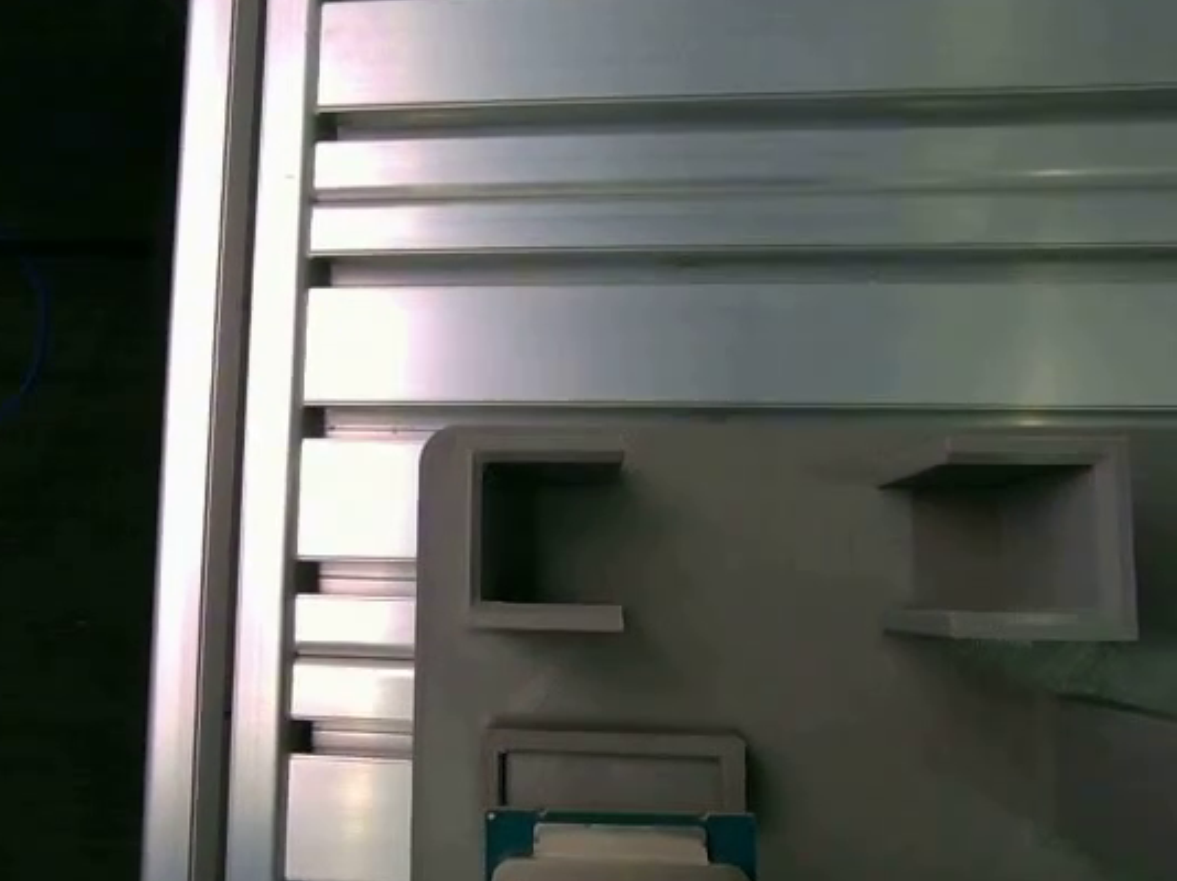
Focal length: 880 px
<question>will need to grip the grey plastic block seen at (1019, 516), how wide is it
I need it in mm. Reply in plain English.</question>
<answer>45 millimetres wide.</answer>
<question>What distance is the grey plastic block seen at (1019, 516) from the camera at, in mm? Reply in plain English.</question>
<answer>189 millimetres from the camera.</answer>
